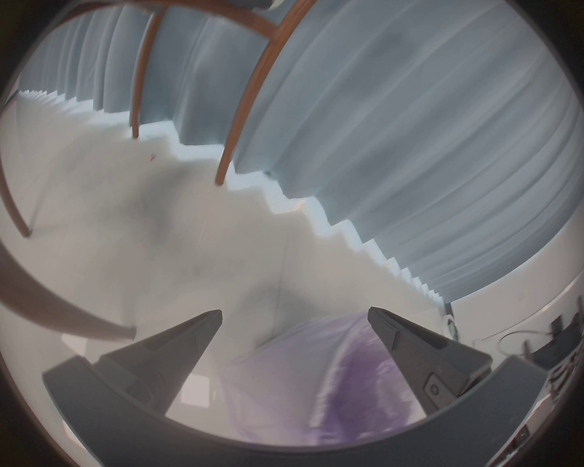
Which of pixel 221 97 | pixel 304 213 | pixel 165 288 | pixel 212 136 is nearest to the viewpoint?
pixel 165 288

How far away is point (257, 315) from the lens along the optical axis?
32.4cm

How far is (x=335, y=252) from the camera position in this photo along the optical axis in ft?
1.94

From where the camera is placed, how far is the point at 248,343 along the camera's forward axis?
28.2 cm

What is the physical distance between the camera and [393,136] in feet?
1.22

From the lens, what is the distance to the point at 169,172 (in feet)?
1.18

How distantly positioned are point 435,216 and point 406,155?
0.38 metres

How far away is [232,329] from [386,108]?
1.986ft

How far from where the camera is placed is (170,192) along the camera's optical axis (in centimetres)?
33.9

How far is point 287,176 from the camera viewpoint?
1.601ft

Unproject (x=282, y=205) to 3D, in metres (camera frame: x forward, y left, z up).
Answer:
(0.556, 0.030, 0.104)

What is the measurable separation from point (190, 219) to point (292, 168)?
32.4 centimetres

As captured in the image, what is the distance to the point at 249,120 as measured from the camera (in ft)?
1.14

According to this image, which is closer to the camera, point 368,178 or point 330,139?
point 330,139

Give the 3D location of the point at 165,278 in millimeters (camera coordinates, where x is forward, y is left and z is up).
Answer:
(254, 247, -86)

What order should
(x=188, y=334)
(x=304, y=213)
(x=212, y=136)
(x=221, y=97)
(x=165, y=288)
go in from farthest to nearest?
(x=304, y=213) > (x=212, y=136) > (x=221, y=97) > (x=165, y=288) > (x=188, y=334)

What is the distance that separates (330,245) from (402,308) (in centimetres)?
60.2

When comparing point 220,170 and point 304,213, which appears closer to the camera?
point 220,170

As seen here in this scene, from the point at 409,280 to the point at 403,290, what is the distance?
0.21 m

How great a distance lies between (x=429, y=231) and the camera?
0.58 metres

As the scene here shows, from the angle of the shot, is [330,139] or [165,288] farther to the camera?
[330,139]

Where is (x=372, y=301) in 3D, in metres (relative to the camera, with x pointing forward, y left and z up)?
(0.579, -0.336, -0.277)

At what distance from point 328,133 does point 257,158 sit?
0.716ft
